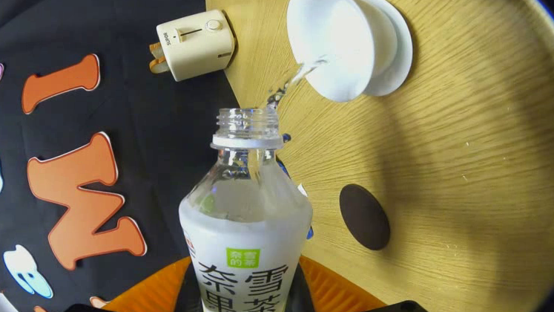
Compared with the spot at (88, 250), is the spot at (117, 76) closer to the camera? No.
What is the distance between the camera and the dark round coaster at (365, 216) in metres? Roughly 0.250 m.
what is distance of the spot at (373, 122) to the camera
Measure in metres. Roughly 0.186 m.
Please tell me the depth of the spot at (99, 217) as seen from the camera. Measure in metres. Roughly 0.450 m.
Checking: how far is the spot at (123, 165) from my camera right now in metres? Roughly 0.499 m.
